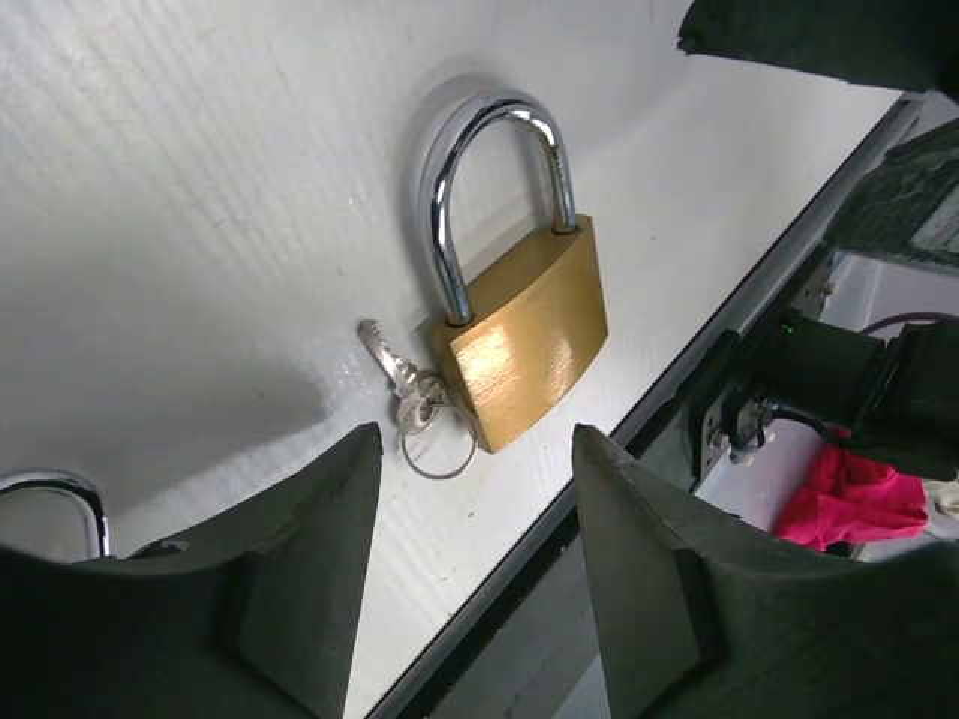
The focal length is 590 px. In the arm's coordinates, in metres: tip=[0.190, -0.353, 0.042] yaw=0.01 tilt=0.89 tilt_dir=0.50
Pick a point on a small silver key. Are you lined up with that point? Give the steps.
Small silver key: at (387, 360)
Spot straight below the gripper: (404, 397)
Offset right in the picture ≈ -0.005 m
Offset up in the picture ≈ 0.014 m
Picture right, in the arm's axes = (cos(yaw), sin(yaw)) = (cos(0.01), sin(0.01)) = (1.000, 0.010)
Picture up, in the arm's axes = (-sin(yaw), cos(yaw)) = (-0.010, 1.000)
Move = offset right × picture right + offset up × picture up = -0.005 × (1.000, 0.010) + 0.014 × (-0.010, 1.000) = (-0.005, 0.014) m
Target = tip + move = (0.190, -0.353) + (-0.005, 0.014) = (0.185, -0.339) m
Distance to move = √((-0.005)² + 0.014²) = 0.015 m
Lined up (within 0.02 m)? 0.015 < 0.02, so yes
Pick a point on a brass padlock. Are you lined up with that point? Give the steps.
Brass padlock: at (525, 333)
Spot straight below the gripper: (404, 397)
Offset right in the picture ≈ 0.034 m
Offset up in the picture ≈ 0.013 m
Picture right, in the arm's axes = (cos(yaw), sin(yaw)) = (cos(0.01), sin(0.01)) = (1.000, 0.010)
Picture up, in the arm's axes = (-sin(yaw), cos(yaw)) = (-0.010, 1.000)
Move = offset right × picture right + offset up × picture up = 0.034 × (1.000, 0.010) + 0.013 × (-0.010, 1.000) = (0.034, 0.013) m
Target = tip + move = (0.190, -0.353) + (0.034, 0.013) = (0.224, -0.340) m
Distance to move = √(0.034² + 0.013²) = 0.036 m
Lined up (within 0.02 m)? 0.036 ≥ 0.02, so no
